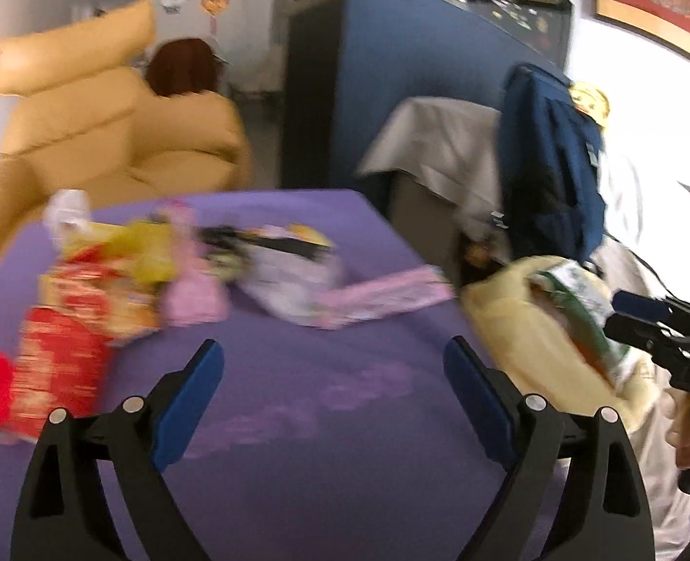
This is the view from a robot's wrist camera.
Compare the depth of the purple tablecloth at [335, 465] and the spot at [263, 263]. Which is farther? -> spot at [263, 263]
Tell me the distance between the camera and the spot at [231, 297]. Answer in m. Digits only. -> 0.242
Between the purple tablecloth at [335, 465] and the spot at [136, 206], what's the distance (m)? Digits only. -> 0.373
